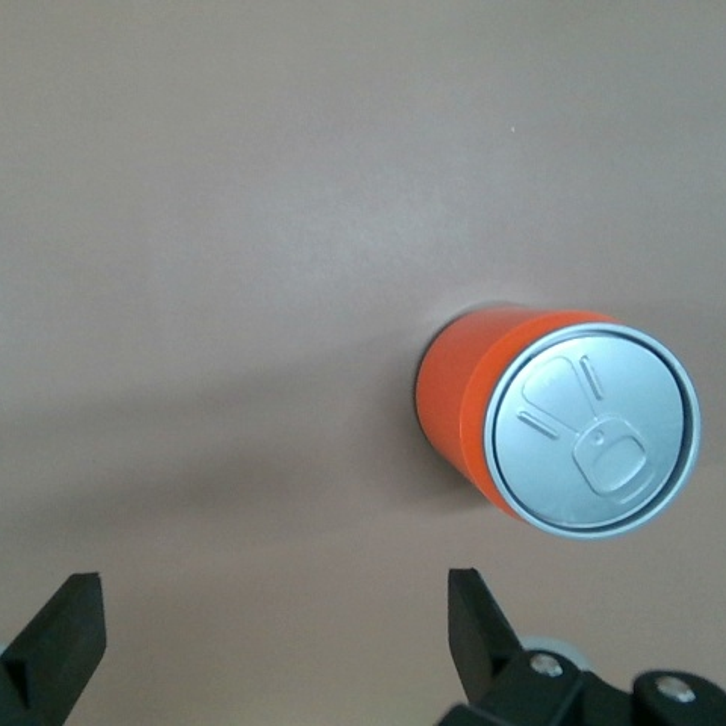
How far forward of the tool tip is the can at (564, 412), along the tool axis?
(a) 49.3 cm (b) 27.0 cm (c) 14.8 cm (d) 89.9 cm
b
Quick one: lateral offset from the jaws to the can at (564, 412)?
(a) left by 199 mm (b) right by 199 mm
b
